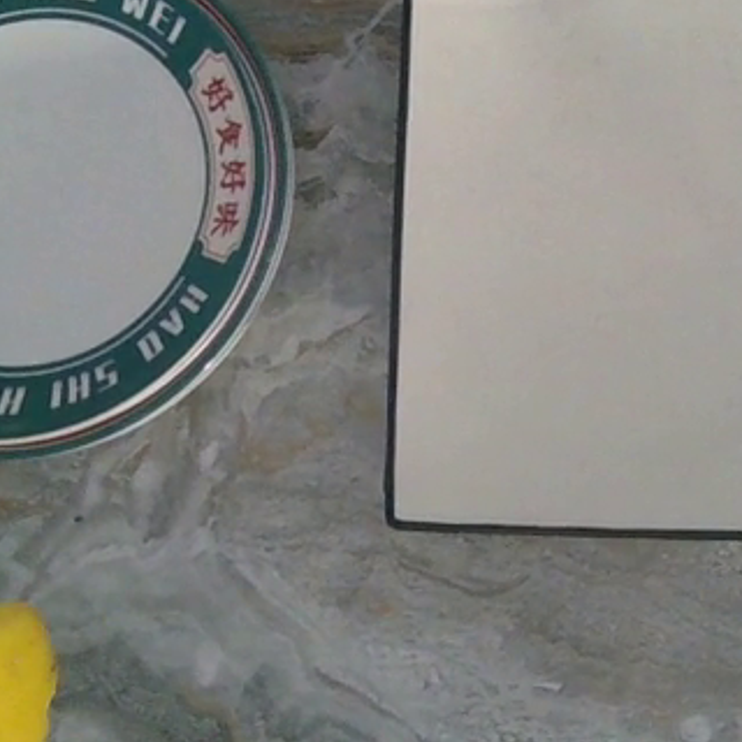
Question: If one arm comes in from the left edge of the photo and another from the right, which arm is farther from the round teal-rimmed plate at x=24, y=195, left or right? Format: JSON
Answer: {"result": "right"}

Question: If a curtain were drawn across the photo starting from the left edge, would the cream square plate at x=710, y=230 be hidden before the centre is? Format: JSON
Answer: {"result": "no"}

